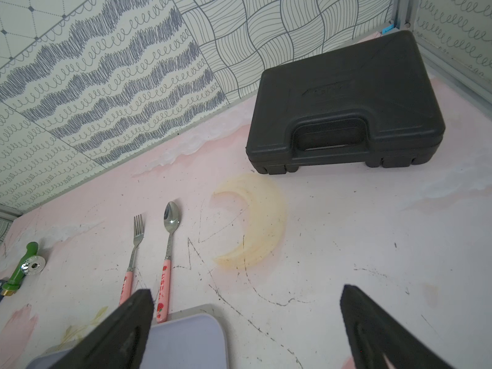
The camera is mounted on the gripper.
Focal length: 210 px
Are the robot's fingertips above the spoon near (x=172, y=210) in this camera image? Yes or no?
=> No
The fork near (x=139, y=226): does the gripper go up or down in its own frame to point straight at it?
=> down
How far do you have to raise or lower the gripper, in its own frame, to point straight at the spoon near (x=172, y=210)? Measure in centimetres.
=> 12.6 down
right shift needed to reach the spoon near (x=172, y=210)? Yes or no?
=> No
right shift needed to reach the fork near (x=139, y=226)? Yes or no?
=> No
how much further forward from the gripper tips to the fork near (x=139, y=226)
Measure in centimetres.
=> 26.9
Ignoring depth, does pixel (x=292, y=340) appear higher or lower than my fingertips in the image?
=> Lower
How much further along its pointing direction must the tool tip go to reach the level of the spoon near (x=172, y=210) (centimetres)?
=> 25.3
